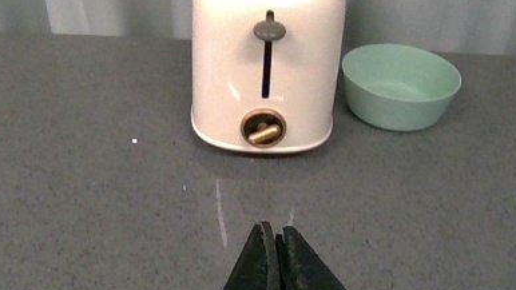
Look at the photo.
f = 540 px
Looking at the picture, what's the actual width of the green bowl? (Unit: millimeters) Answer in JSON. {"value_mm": 112}
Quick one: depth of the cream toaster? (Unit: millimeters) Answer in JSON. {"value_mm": 419}
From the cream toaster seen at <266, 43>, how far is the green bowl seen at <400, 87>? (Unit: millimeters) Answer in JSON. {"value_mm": 251}
